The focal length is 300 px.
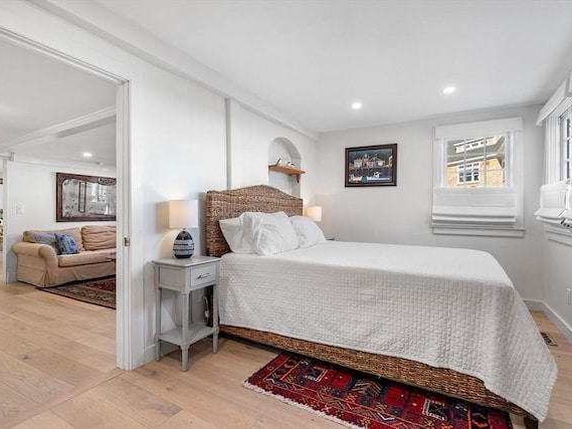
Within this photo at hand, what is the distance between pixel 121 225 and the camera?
7.25 ft

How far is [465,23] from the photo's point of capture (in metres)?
1.98

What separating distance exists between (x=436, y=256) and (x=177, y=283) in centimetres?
209

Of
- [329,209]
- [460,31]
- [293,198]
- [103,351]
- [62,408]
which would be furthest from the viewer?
[329,209]

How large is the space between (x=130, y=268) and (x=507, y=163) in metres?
4.25

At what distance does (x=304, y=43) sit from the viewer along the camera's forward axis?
89.8 inches

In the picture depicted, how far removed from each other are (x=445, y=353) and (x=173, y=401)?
1650mm

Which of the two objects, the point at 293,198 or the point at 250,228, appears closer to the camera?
the point at 250,228

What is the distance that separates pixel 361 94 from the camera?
3.27 meters

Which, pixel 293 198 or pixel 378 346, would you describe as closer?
pixel 378 346

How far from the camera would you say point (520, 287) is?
3.53 meters

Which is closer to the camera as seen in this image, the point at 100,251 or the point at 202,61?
the point at 202,61

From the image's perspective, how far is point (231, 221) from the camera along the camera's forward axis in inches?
111

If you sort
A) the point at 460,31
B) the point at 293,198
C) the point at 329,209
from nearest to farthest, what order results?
the point at 460,31, the point at 293,198, the point at 329,209

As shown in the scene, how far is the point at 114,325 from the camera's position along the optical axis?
3066 mm

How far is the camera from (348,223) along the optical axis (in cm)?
465

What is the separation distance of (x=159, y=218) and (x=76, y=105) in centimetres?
198

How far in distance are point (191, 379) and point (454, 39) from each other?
3.07m

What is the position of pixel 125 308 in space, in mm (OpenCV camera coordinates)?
(-1167, 687, 2189)

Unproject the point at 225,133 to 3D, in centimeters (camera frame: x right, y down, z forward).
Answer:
(-62, -84, 310)

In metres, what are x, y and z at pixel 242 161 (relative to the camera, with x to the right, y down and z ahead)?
(-0.48, -0.60, 3.35)

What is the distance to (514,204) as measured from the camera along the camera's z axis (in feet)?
11.6

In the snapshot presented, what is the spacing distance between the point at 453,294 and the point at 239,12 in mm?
2213
